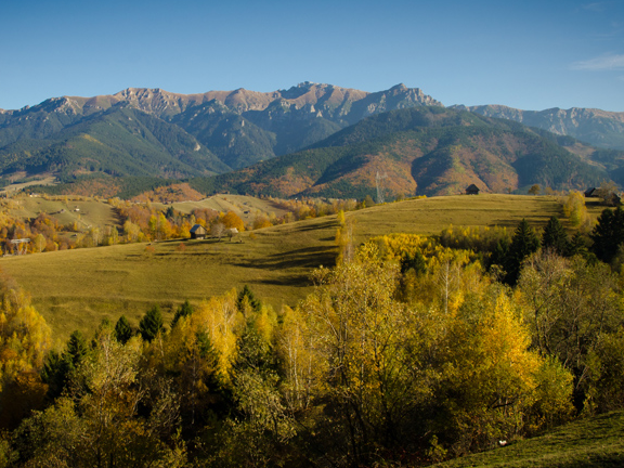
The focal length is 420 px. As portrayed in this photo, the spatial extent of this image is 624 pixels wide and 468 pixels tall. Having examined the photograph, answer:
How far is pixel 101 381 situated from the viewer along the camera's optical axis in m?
25.6

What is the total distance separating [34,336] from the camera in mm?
60820

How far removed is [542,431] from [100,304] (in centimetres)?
6971

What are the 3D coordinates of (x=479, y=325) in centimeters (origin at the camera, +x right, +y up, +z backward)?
(984, -553, -2690)

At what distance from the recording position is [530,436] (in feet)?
90.1

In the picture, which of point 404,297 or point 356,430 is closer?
point 356,430

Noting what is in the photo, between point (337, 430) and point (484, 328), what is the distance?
34.3 feet

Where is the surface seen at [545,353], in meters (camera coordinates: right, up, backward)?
(17.20, -9.02, -34.19)

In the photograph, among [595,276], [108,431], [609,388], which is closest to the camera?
[108,431]

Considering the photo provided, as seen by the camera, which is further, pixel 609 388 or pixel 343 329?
pixel 609 388

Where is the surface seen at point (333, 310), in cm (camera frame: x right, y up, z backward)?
(95, -392, -2188)

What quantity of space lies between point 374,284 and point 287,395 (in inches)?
625

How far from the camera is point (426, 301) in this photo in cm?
5910

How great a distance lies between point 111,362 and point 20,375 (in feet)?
115

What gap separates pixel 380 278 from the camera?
21.5 metres

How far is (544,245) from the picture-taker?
262ft

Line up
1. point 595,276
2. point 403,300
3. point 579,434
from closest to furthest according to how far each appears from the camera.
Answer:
point 579,434 < point 595,276 < point 403,300

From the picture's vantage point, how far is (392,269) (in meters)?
24.0

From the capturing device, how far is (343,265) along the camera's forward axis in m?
22.7

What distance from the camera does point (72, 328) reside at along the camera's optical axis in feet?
218

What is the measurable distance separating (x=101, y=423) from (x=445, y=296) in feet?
134

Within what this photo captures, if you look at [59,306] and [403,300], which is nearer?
[403,300]

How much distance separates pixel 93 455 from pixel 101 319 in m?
55.1
